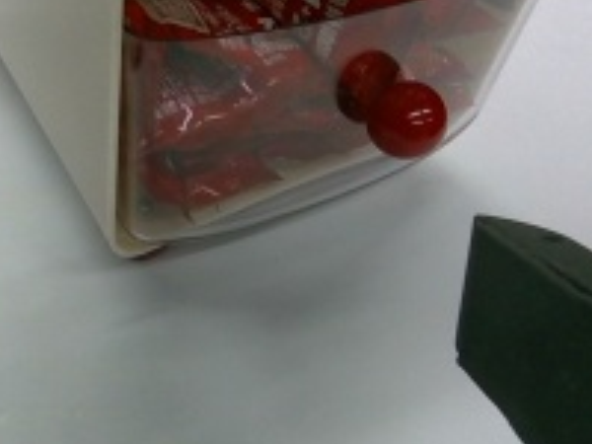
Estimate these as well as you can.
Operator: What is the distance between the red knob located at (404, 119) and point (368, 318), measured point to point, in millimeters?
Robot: Around 60 millimeters
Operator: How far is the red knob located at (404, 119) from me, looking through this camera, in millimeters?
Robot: Around 150 millimeters
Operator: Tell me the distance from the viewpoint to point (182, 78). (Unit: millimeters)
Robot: Around 130 millimeters
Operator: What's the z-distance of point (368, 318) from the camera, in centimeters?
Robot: Around 18.3 centimeters
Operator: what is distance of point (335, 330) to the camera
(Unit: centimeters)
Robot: Around 17.8 centimeters
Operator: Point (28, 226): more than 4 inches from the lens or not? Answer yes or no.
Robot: Yes
